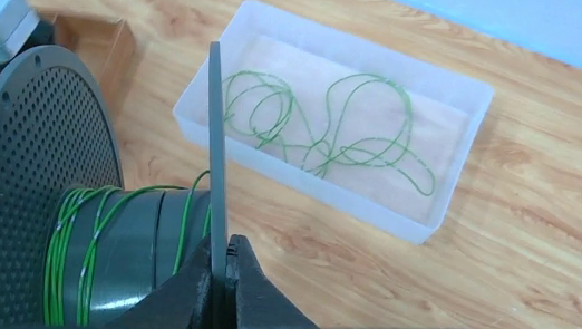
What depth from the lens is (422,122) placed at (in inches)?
21.85

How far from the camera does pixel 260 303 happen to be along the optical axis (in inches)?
3.48

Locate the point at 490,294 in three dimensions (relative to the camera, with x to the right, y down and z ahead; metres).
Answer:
(0.193, 0.127, 0.480)

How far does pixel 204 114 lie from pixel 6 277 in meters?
0.431

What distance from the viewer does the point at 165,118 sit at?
1.840 feet

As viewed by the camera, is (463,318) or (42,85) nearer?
(42,85)

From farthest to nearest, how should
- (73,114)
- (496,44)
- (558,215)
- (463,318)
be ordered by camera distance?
(496,44), (558,215), (463,318), (73,114)

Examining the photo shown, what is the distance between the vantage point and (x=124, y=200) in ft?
0.582

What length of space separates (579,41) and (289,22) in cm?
32.1

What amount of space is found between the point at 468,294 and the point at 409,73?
0.240 m

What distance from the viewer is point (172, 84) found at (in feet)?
1.905

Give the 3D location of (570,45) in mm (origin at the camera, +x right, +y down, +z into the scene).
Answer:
(311, -133, 570)

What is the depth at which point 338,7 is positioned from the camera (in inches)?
24.69

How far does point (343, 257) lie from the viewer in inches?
19.47

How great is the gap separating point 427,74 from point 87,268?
453mm

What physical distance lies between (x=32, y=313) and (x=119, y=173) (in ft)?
0.314

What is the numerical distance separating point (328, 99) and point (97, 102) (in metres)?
0.386

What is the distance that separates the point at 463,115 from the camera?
0.558m

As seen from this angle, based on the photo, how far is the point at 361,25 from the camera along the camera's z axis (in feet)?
2.020

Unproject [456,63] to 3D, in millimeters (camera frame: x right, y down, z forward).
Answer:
(194, -120, 592)

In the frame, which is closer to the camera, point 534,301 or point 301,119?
point 534,301

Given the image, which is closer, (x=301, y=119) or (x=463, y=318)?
(x=463, y=318)

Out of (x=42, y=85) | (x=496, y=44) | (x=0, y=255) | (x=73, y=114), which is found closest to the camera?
(x=0, y=255)
